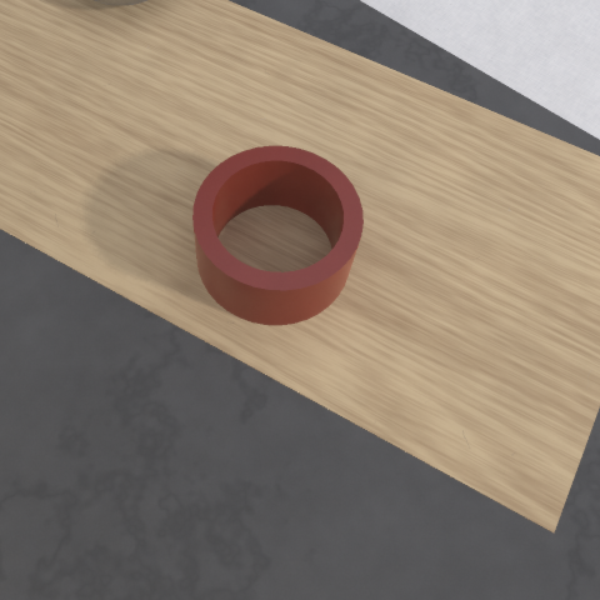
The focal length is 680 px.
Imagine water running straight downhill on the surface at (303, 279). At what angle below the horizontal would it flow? 1°
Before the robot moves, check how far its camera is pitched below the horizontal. 64°
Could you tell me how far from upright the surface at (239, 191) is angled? 0°
